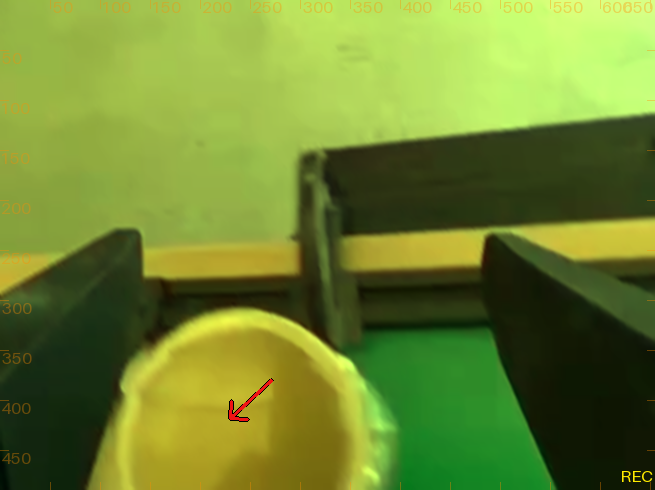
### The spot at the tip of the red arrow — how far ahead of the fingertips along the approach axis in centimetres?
Around 2.0 cm to go.

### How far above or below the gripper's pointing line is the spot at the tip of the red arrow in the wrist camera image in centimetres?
It's 5.1 cm down.

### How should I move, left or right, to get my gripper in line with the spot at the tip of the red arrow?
Left, judging by the image.

